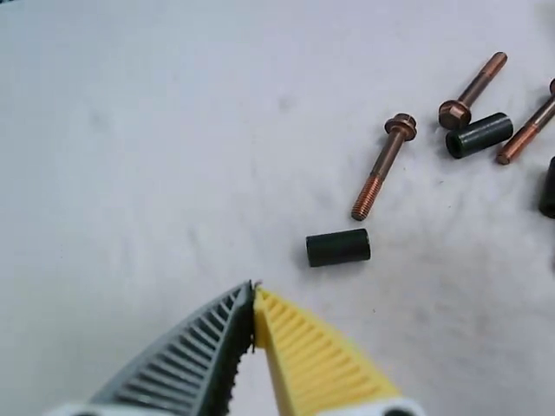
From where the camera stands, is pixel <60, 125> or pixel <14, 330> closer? pixel <14, 330>
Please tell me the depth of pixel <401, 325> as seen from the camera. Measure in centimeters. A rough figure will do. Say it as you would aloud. twenty centimetres
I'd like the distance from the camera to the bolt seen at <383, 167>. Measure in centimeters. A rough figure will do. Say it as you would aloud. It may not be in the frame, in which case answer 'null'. twenty-three centimetres
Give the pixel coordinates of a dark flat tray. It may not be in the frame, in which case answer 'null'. null
